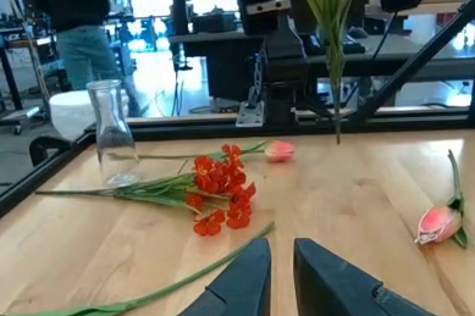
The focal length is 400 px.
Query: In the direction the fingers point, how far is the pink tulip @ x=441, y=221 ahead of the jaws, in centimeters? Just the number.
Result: 25.6
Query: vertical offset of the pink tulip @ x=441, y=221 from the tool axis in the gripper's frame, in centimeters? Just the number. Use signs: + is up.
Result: -10.1
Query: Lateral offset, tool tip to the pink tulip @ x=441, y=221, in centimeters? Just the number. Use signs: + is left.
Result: -18.0
